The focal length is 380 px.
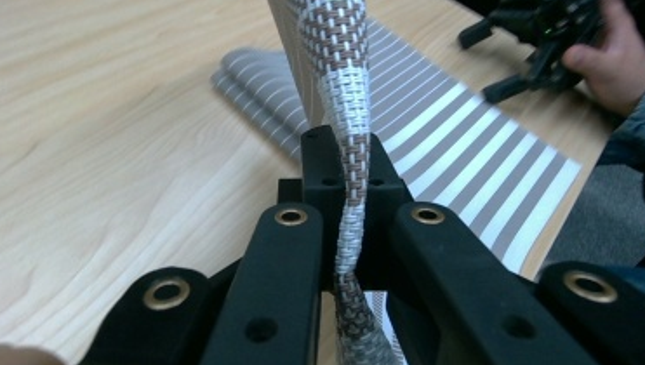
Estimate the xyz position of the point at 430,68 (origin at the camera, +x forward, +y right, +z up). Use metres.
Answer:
(0.437, 0.125, 0.132)

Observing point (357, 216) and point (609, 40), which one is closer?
point (357, 216)

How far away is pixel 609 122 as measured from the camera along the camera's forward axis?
0.444m

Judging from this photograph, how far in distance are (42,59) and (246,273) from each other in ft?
1.298

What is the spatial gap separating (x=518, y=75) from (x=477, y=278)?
408mm

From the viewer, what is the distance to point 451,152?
366 mm

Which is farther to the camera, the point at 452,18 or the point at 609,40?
the point at 452,18

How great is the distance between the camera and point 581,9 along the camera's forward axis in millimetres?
356

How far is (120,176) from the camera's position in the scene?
29.1 cm

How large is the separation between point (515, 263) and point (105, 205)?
32.2 cm

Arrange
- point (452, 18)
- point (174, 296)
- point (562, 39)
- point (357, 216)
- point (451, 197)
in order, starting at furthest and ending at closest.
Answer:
point (452, 18), point (562, 39), point (451, 197), point (357, 216), point (174, 296)

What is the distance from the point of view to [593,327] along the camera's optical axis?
56mm

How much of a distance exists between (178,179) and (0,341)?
0.477 feet

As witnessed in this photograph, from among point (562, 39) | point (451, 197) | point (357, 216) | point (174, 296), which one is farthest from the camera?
point (562, 39)

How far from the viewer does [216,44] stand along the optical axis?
0.399 metres

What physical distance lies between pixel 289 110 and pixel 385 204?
244mm

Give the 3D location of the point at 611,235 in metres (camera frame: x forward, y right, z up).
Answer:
(1.242, 0.934, -0.171)

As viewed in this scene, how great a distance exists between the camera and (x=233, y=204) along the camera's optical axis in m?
0.297

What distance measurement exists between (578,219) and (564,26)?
109.4 centimetres

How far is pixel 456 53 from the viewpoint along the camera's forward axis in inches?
18.64

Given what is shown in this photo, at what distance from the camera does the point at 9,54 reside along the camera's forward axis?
1.107 feet

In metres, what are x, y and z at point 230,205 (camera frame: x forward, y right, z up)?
(0.296, -0.073, -0.018)

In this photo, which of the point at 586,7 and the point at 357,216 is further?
the point at 586,7
